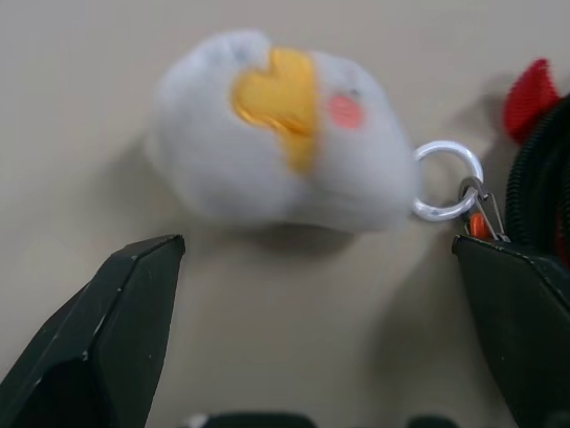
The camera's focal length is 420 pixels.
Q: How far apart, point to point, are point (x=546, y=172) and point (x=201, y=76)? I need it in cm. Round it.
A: 9 cm
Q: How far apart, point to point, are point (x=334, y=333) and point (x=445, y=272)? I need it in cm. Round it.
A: 3 cm
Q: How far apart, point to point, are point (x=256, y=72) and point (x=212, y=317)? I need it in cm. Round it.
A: 6 cm
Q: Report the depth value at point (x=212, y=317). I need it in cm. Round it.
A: 10 cm
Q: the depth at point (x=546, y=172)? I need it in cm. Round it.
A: 11 cm
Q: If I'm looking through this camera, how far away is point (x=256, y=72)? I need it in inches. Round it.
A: 4 in
